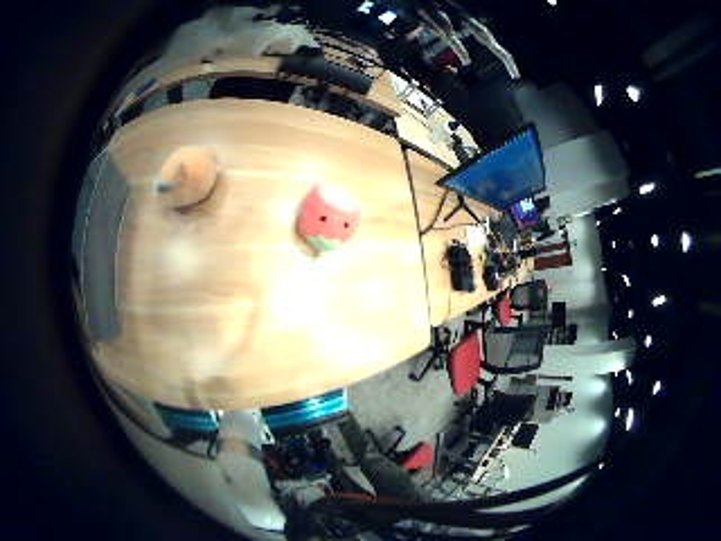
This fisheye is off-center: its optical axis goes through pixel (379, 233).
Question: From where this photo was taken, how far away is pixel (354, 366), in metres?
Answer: 0.351 m.

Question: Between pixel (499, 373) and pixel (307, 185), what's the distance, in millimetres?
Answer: 1793 mm.

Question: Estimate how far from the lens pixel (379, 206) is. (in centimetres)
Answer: 47.9 cm.

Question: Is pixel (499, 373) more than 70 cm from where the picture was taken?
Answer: Yes.

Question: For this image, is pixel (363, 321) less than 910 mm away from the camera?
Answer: Yes.

